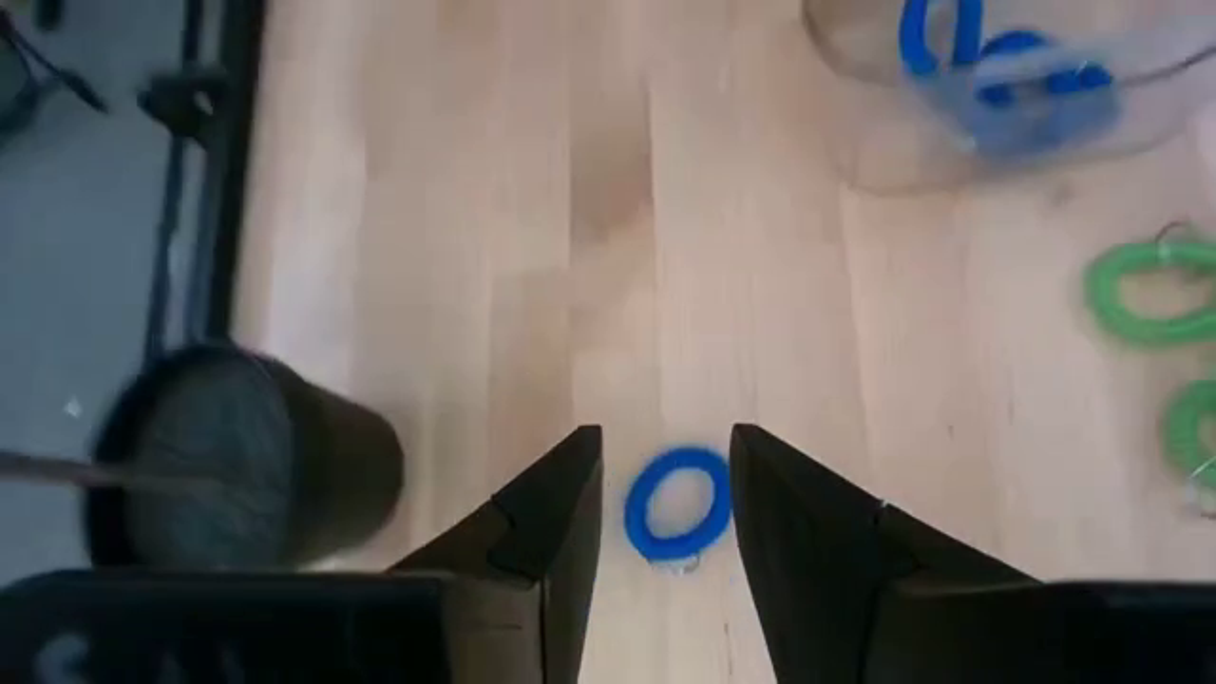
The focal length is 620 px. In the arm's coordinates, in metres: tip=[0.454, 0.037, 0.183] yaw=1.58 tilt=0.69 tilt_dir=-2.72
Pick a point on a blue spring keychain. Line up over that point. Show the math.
Blue spring keychain: pixel (677, 504)
Spot straight below the gripper: (766, 496)
Gap right in the image ≈ -0.041 m
Gap up in the image ≈ -0.003 m
Image right, in the arm's axes = (cos(yaw), sin(yaw)) = (cos(1.58), sin(1.58)) = (-0.009, 1.000)
Image up, in the arm's axes = (-sin(yaw), cos(yaw)) = (-1.000, -0.009)
Move = gap right × image right + gap up × image up = -0.041 × (-0.009, 1.000) + (-0.003) × (-1.000, -0.009) = (0.003, -0.041) m
New position = tip + move = (0.454, 0.037) + (0.003, -0.041) = (0.457, -0.004) m
Length of the move = √(0.003² + (-0.041)²) = 0.041 m
Lined up already (within 0.02 m)? 0.041 ≥ 0.02, so no
